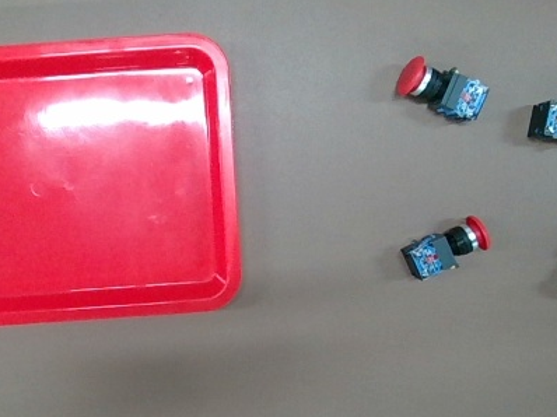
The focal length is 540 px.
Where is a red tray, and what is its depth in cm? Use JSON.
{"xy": [62, 172], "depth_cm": 54.2}
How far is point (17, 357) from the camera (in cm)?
57.2
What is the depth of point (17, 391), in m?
0.578
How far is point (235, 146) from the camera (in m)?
0.542
